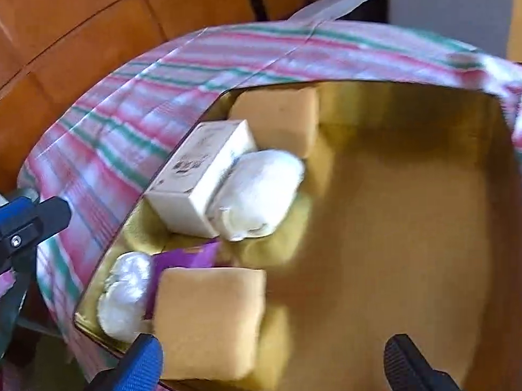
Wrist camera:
For a loop over y counting down from height-1 in top-left-origin pixel coordinates, which is reached first, the yellow sponge or the purple packet at (186, 258)?
the yellow sponge

Swinging the camera to the right, is the gold tray at (515, 171) lost from view later or earlier than the middle of the current shot?
later

Would turning the camera to the left make the gold tray at (515, 171) drift toward the edge of the frame?
yes

